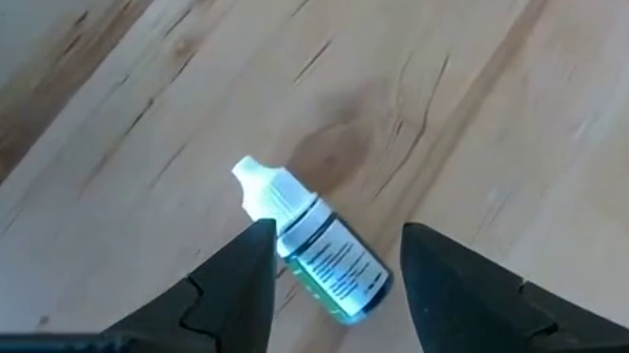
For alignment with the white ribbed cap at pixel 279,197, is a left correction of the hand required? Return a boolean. true
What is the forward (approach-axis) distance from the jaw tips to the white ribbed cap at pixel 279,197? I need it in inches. 0.4 inches
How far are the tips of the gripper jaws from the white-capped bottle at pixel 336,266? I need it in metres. 0.006 metres
